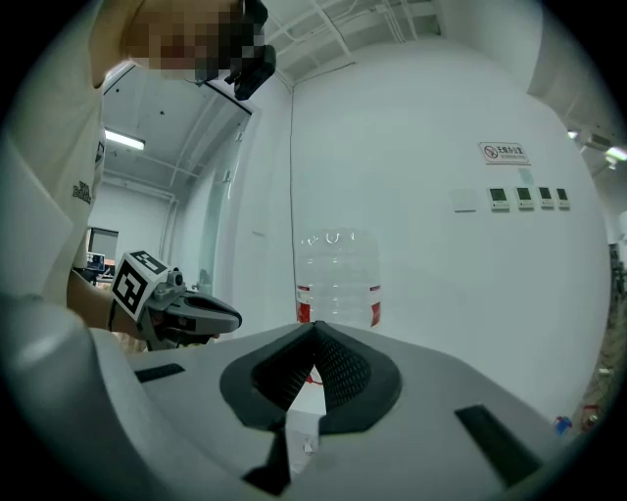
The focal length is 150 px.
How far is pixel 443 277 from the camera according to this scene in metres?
0.41

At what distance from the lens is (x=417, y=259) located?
469 mm

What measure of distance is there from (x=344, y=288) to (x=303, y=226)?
49.9cm

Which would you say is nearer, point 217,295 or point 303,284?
point 303,284

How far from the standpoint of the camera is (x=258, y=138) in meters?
0.85

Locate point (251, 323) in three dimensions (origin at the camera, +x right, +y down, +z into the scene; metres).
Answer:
(-0.367, 0.429, 0.770)

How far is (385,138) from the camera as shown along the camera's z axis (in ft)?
1.88

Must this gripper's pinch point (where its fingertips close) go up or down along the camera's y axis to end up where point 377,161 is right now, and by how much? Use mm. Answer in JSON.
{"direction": "up", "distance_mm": 454}

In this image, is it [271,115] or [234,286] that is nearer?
[234,286]

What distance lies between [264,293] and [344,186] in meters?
0.75

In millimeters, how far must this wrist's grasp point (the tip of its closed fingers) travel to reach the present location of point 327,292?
232

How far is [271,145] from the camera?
94.8 cm

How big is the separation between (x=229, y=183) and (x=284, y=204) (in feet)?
1.13

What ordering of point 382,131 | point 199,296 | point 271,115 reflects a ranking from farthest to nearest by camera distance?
point 271,115 > point 382,131 > point 199,296

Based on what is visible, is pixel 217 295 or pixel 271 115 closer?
pixel 217 295

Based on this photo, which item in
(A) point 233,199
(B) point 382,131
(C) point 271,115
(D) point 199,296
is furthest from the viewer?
(C) point 271,115

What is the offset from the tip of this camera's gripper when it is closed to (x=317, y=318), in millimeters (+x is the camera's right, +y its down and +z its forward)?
(15, 110, 225)

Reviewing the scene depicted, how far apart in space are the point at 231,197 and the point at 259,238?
0.934 feet

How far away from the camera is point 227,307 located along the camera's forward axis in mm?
205

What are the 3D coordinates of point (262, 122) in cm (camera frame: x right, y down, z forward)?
(-39.0, -94.5, 86.7)

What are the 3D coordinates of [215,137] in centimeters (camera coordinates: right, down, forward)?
(-173.5, -196.0, 192.2)

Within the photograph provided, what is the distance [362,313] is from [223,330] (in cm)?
28.4

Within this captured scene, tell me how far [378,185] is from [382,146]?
218mm

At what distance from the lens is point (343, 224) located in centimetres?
64.5

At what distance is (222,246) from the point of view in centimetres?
68.8

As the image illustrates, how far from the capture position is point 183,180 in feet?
9.34

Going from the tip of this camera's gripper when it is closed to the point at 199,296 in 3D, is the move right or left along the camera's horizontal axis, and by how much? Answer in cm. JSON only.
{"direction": "left", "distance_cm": 18.5}
